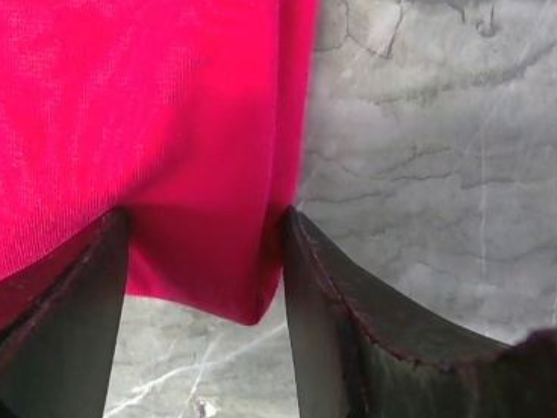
Robot, how far are your fingertips from the cloth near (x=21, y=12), in mm? Spell it out. Answer: sixty-six millimetres
